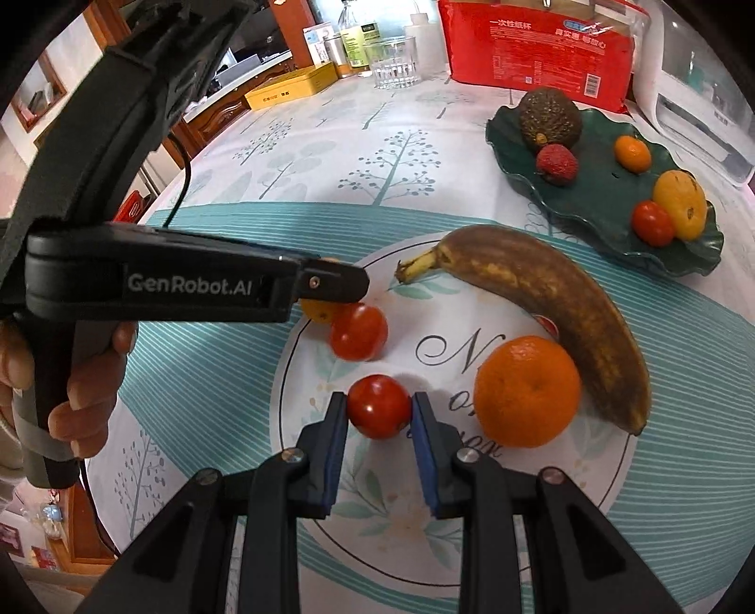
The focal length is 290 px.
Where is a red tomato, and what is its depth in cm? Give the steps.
Pixel: (378, 405)
Endpoints: (379, 374), (379, 439)
Size in the image = 439 - 374 = 65 px
Physical size: about 2.7 cm
Distance from the camera = focal length * physical size / size in the image = 290 * 2.7 / 65 = 12.0 cm
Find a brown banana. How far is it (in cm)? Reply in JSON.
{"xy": [501, 260], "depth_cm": 12.6}
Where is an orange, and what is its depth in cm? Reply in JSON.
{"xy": [528, 387], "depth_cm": 9.3}
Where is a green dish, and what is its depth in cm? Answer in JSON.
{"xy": [604, 195], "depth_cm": 15.7}
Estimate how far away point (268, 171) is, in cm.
27.3
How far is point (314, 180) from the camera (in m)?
0.239
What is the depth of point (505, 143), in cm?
18.3
